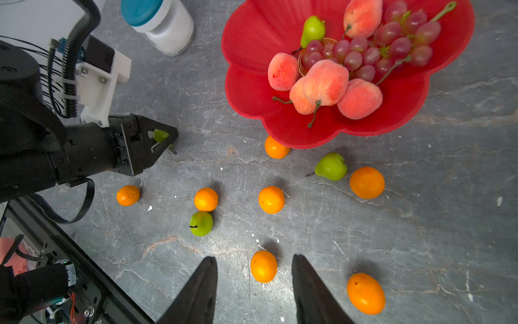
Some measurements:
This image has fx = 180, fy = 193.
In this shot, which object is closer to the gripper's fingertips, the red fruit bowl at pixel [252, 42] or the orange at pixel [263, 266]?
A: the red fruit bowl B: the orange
B
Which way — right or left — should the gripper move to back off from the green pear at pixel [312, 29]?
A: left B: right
A
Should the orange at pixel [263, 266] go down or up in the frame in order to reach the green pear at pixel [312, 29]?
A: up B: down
A
